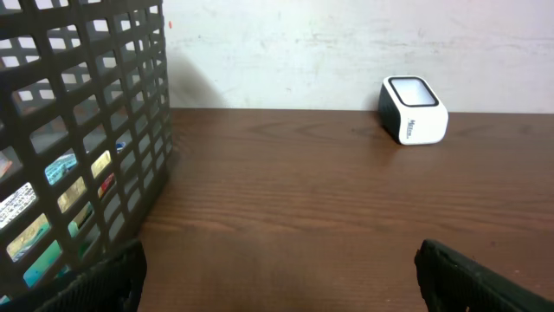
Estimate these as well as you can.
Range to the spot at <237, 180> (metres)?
0.399 m
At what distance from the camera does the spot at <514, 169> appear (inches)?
17.0 in
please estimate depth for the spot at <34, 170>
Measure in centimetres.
15.7 cm
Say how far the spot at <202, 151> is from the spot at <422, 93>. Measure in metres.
0.397 m
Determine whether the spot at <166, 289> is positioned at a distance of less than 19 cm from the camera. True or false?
False
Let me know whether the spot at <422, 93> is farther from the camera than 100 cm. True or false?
False
